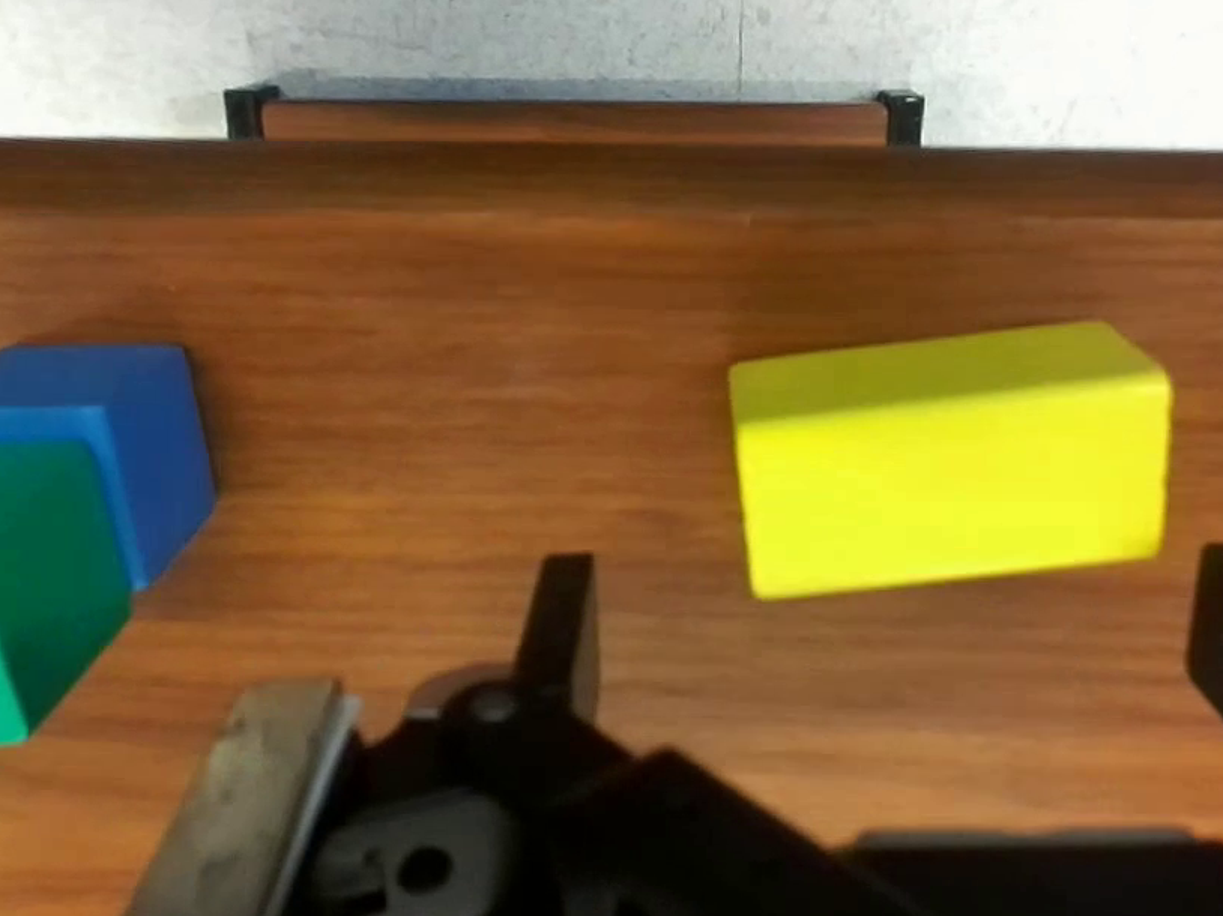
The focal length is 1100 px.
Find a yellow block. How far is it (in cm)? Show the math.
Pixel: (956, 452)
Edge pixels: (737, 484), (1170, 433)
Apparent size = √((1170 - 737)² + (484 - 433)²) = 436 px
True size ≈ 6.1 cm
Distance from the camera = focal length × true size / apparent size = 1100 × 6.1 / 436 = 15.4 cm
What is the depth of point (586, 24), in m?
0.895
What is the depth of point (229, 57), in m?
0.898
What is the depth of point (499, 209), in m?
0.169
